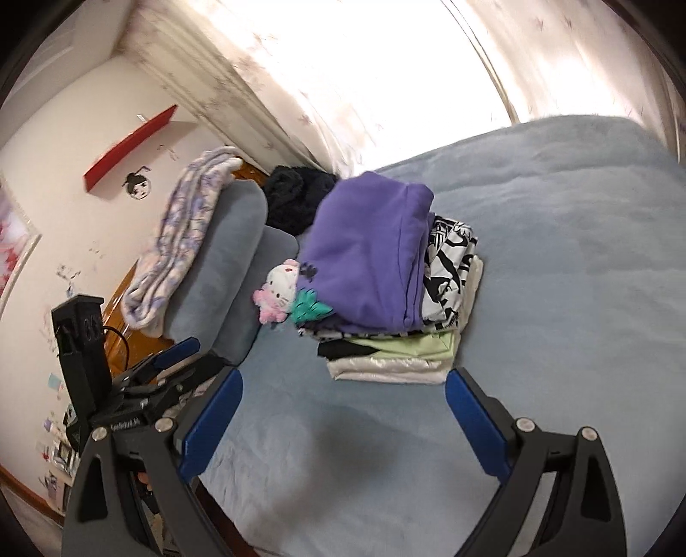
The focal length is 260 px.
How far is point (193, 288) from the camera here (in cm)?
70.8

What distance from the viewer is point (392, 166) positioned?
39.92 inches

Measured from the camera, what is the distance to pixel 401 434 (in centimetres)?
31.6

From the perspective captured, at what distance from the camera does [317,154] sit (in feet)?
3.990

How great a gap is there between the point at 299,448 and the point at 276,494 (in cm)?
10.0

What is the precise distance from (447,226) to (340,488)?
452 mm

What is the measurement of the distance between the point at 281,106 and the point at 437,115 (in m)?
0.739

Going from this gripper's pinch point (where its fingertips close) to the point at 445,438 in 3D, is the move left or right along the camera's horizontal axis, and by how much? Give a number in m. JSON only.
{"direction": "right", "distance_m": 0.127}

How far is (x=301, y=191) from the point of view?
47.42 inches

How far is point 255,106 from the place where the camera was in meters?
1.044

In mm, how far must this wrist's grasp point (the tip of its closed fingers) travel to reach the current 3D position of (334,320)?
283

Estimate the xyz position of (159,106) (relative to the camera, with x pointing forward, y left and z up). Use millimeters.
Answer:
(1003, 1150, 1173)

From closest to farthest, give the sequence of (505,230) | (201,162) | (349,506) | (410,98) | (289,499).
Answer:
(349,506) → (289,499) → (505,230) → (201,162) → (410,98)

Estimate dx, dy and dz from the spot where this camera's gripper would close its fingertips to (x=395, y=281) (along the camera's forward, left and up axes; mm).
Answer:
(236, -73, 55)

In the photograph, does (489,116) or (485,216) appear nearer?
(485,216)

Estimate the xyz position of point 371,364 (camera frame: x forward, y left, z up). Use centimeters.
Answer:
(40.9, -4.5, -11.2)

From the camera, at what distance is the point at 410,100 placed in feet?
2.730

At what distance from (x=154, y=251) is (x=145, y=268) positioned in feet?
0.195

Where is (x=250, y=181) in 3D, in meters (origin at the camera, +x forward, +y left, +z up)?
(0.835, 0.334, 0.407)

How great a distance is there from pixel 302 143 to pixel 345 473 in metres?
1.365

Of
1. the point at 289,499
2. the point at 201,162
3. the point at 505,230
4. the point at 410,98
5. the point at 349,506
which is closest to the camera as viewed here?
the point at 349,506

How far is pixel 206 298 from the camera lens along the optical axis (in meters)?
0.738

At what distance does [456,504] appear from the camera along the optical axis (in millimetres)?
208

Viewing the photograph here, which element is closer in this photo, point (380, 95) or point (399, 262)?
point (399, 262)

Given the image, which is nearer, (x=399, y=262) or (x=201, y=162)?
(x=399, y=262)

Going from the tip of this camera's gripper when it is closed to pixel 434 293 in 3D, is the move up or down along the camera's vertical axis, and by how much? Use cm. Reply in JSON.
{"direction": "up", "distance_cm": 3.8}

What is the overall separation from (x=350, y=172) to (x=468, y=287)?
106.5 cm
